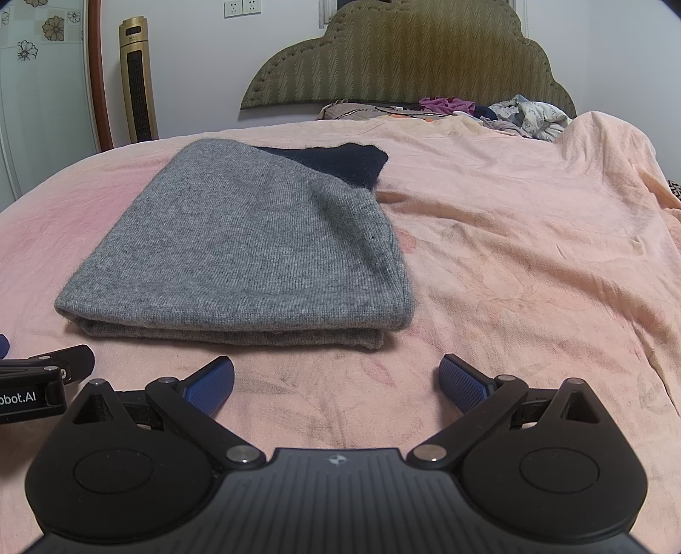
1. Let me check the distance from point (534, 164) to point (216, 56). [millimeters] Roughly is fine. Digits only.
1379
2. Which object lies further away from the lens, point (585, 217) or point (385, 41)?
point (385, 41)
3. Could you figure out which of point (464, 257) and point (545, 102) is farther away?
point (545, 102)
4. Tell me how far into the scene point (216, 56) sits, measured from the camera. [millimeters] Roughly is fine. Digits only.
1085
5. For this image, determine the depth of point (319, 171). [millimeters] Roughly is fine. Digits only.
248
6. I need to know if point (534, 164) is closer than 200 mm to the camera.
no
